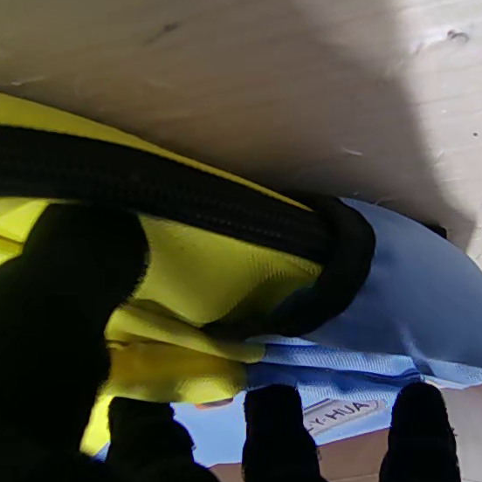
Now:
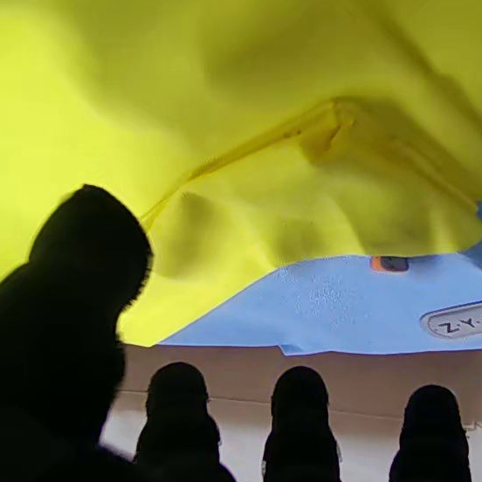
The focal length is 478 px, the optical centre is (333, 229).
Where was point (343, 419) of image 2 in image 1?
out of view
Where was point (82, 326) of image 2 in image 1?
on the gripper
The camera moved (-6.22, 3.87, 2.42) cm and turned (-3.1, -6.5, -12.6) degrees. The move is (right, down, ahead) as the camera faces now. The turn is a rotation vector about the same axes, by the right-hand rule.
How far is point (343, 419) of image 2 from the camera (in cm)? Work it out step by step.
In image 1: out of view, so can't triangulate
Estimated depth ≈ 48.6 cm
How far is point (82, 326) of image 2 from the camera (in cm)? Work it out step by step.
In image 1: it moves with the camera, so can't triangulate
Estimated depth ≈ 6.7 cm
